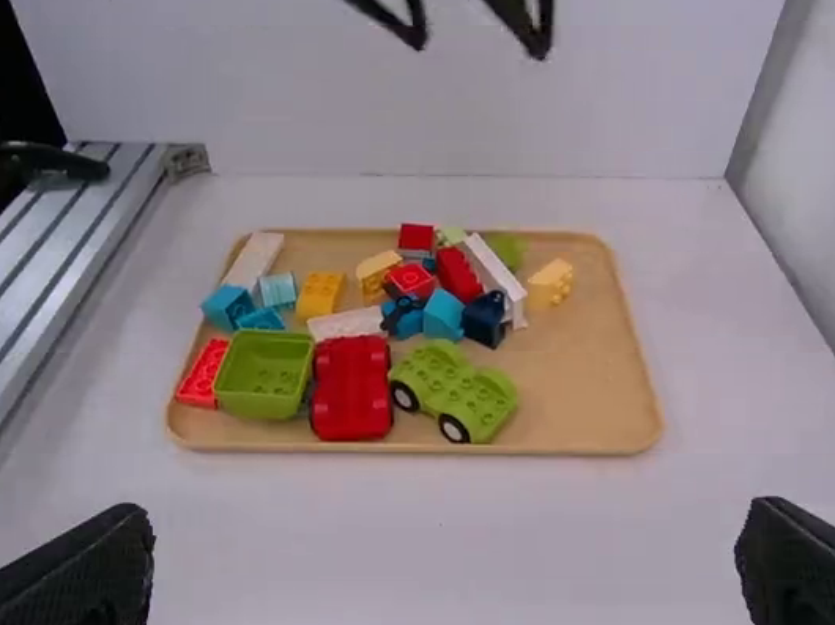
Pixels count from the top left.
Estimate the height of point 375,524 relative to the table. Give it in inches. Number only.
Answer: 0
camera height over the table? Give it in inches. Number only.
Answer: 15
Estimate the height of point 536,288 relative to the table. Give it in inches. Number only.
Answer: 1
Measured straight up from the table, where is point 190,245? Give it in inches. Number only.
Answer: 0
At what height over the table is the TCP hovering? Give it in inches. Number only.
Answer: 12
